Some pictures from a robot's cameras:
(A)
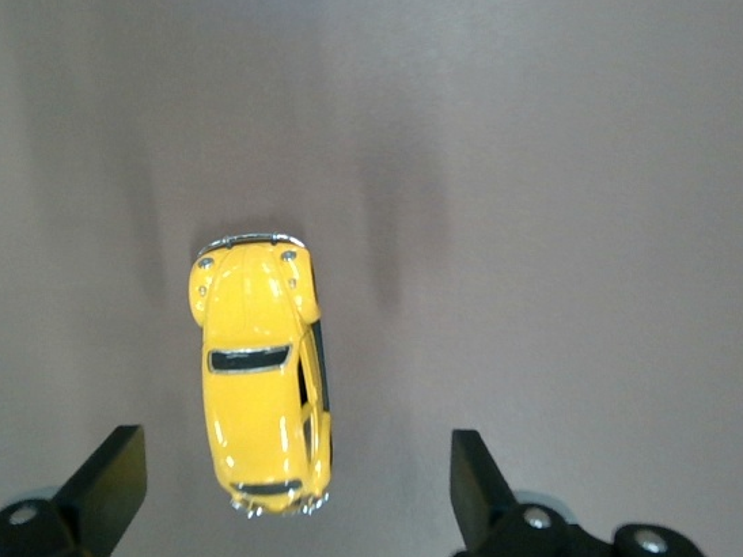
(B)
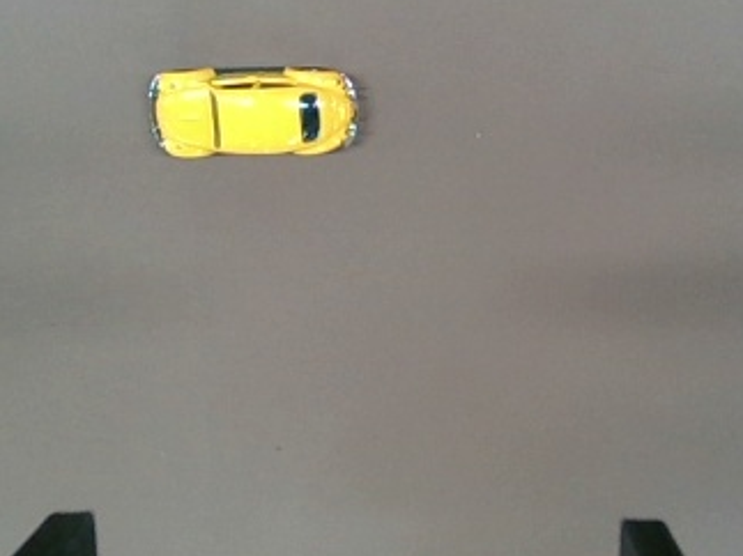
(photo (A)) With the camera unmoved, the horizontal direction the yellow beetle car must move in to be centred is right.
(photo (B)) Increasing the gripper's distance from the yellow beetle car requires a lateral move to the right.
